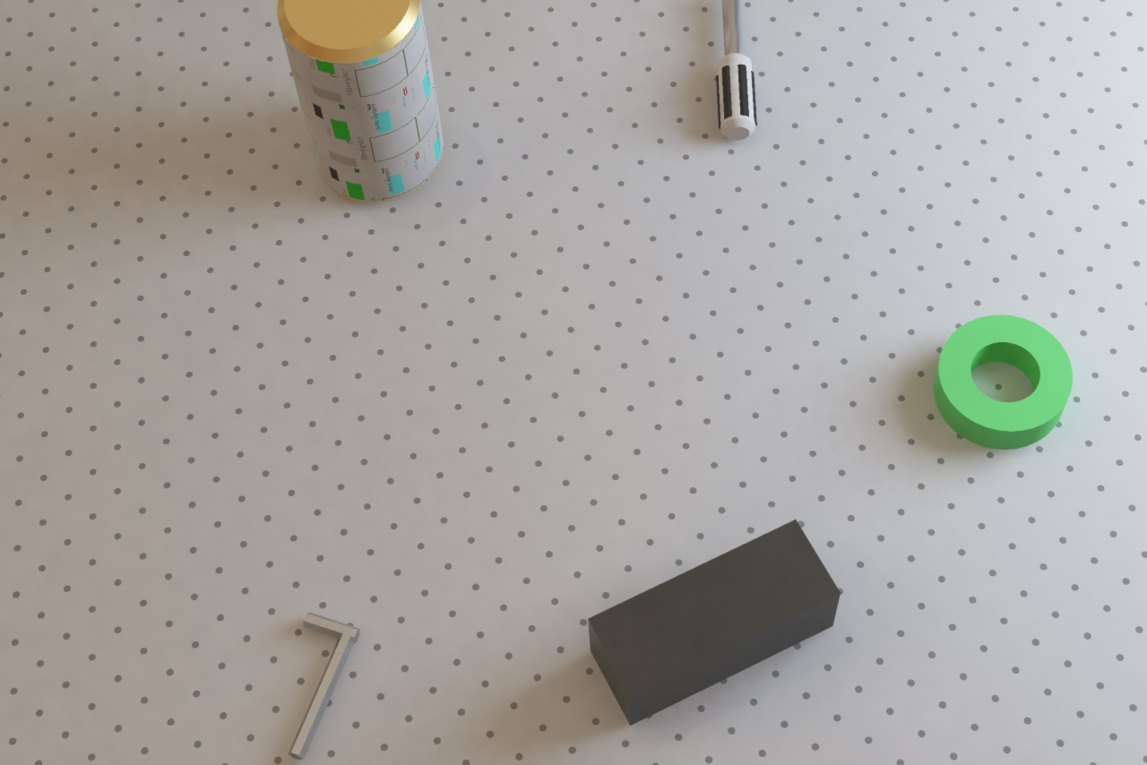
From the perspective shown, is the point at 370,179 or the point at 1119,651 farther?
the point at 370,179

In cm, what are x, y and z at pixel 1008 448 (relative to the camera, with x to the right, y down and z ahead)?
(20.2, 3.1, 89.6)

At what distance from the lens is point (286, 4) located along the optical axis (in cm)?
88.1

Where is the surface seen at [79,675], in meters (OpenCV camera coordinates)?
(-0.221, 0.131, 0.860)

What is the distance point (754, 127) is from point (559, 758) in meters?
0.339

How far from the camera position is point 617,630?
820 millimetres

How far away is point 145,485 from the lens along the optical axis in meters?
0.904

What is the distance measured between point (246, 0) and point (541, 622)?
0.394 metres

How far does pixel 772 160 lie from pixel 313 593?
0.320m

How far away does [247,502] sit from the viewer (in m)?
0.898

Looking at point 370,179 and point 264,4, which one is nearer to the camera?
point 370,179

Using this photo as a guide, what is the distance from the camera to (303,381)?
927 mm

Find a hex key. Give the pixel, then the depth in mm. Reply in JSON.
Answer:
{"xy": [327, 679], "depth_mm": 848}

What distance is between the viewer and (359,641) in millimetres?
863

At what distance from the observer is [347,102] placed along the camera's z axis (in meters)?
0.897

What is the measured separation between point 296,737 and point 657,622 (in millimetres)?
166

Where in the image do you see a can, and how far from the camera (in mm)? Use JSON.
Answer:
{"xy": [365, 93], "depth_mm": 891}

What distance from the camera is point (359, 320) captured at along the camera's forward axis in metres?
0.942

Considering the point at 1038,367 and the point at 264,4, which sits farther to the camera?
the point at 264,4
